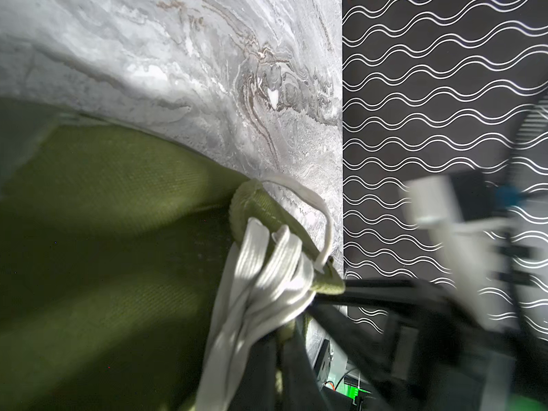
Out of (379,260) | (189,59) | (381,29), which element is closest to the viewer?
(189,59)

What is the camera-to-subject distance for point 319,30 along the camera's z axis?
0.313 metres

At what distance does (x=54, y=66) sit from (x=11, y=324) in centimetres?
8.0

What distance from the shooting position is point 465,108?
419 millimetres

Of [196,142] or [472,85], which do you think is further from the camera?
[472,85]

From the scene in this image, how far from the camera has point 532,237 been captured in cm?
43.1

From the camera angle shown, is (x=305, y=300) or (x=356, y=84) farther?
(x=356, y=84)

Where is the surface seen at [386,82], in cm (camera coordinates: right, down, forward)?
(23.6, -24.2, 46.5)

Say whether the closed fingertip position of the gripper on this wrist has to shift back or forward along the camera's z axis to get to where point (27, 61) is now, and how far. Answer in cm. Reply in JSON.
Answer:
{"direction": "back", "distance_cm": 2.1}

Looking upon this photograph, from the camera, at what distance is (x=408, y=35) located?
42.7cm

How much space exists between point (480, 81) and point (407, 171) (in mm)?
190

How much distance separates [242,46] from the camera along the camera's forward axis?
0.170 metres

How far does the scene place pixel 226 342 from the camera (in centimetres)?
8.3

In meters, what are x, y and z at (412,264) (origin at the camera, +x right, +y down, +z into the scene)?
(0.334, 0.132, 0.548)

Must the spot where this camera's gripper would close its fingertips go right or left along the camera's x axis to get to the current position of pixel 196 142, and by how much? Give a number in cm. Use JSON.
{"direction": "left", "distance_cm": 5.0}

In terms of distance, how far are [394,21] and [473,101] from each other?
0.209 metres

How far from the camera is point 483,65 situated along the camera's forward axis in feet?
1.277

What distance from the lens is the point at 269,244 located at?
9.6 centimetres

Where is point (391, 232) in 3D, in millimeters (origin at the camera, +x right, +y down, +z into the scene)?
(285, 59, 551)

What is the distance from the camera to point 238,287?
0.287 ft

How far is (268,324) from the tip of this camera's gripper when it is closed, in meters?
0.016

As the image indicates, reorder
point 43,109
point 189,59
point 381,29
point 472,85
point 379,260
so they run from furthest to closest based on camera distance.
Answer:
point 379,260 > point 381,29 > point 472,85 > point 189,59 > point 43,109

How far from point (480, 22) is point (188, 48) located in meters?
0.522

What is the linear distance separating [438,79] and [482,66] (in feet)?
0.214

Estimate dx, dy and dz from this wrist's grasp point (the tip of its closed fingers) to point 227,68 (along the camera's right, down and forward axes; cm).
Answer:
(-3.5, -13.6, 6.1)

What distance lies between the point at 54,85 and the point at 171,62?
0.181 feet

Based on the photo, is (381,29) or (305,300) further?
(381,29)
